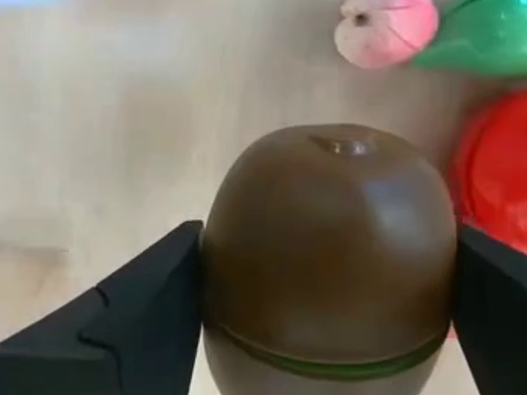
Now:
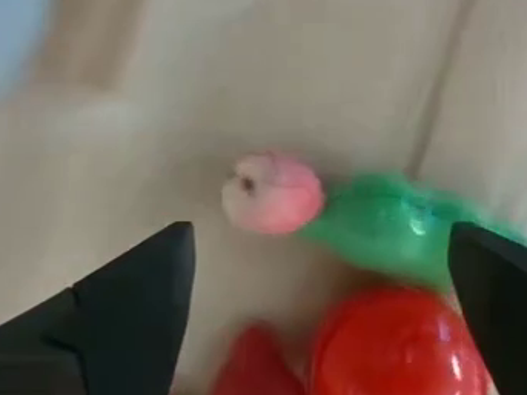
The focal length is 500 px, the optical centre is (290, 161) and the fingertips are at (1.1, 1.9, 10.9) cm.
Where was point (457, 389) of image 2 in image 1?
out of view
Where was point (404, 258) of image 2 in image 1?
out of view
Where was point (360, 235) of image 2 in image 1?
[482, 44]
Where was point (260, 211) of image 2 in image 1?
[378, 41]
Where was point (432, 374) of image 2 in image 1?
out of view
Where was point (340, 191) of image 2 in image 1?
[452, 3]
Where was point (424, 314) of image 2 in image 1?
out of view
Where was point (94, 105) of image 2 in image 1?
out of view
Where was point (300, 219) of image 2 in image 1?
[420, 37]
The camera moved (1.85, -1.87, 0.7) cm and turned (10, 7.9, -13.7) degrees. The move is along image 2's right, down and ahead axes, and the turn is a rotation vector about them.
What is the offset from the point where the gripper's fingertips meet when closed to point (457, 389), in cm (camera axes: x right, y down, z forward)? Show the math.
In image 1: out of view, so can't triangulate
Depth ≈ 14.6 cm
Right of the camera = (x − centre x) × depth ÷ focal length = (457 − 290) × 14.6 ÷ 500 = 4.9 cm
Down from the camera = (y − centre y) × depth ÷ focal length = (389 − 161) × 14.6 ÷ 500 = 6.7 cm
From the fingertips = (right, down, depth) − fingertips = (4.9, 6.7, 14.6) − (1.1, 1.9, 10.9) = (3.8, 4.8, 3.7) cm
Between the fingers? no
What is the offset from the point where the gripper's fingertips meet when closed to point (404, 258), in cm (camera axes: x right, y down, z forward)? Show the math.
In image 1: out of view, so can't triangulate
Depth ≈ 14.9 cm
Right of the camera = (x − centre x) × depth ÷ focal length = (404 − 290) × 14.9 ÷ 500 = 3.4 cm
Down from the camera = (y − centre y) × depth ÷ focal length = (258 − 161) × 14.9 ÷ 500 = 2.9 cm
From the fingertips = (right, down, depth) − fingertips = (3.4, 2.9, 14.9) − (1.1, 1.9, 10.9) = (2.3, 1.0, 4.0) cm
Between the fingers? no
